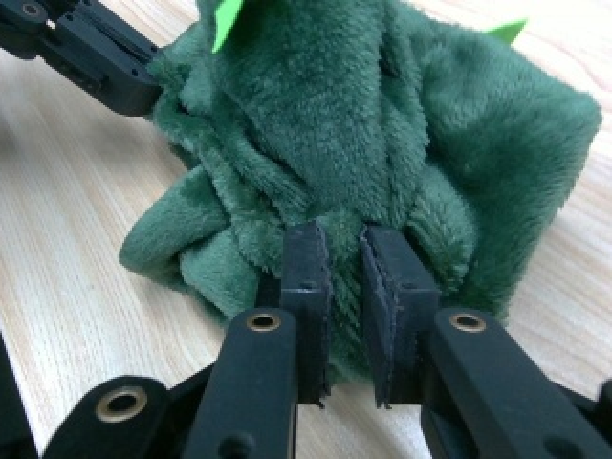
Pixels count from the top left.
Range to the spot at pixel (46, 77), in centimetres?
25.1 cm

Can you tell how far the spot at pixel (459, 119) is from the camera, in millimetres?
95 mm

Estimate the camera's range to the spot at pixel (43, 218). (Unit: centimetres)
18.7 cm

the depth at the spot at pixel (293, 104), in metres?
0.098 m

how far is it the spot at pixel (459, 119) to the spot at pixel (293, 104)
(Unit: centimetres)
3.8 cm

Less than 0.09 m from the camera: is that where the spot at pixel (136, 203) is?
no

